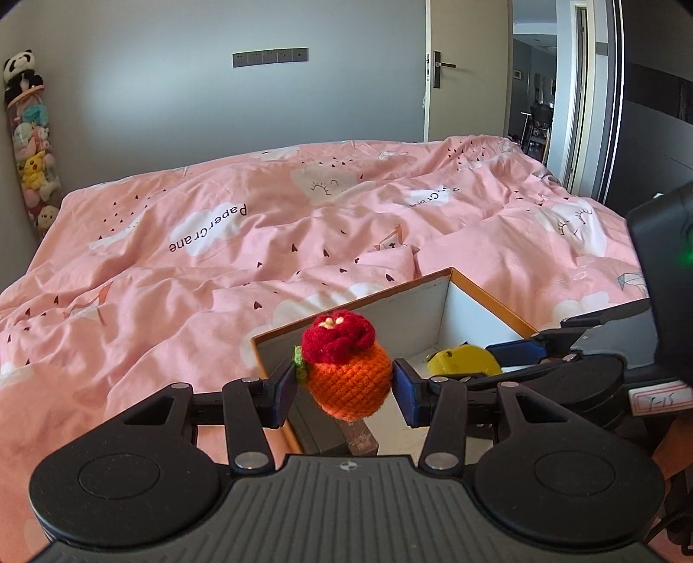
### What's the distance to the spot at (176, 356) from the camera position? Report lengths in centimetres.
32.5 cm

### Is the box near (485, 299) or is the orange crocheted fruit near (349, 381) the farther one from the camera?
The box

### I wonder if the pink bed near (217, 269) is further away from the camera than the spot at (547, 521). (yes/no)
Yes

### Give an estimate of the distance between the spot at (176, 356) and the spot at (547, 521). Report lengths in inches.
14.6 in

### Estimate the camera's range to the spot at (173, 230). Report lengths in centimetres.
57.6 cm

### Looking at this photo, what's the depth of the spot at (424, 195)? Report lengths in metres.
0.761 m

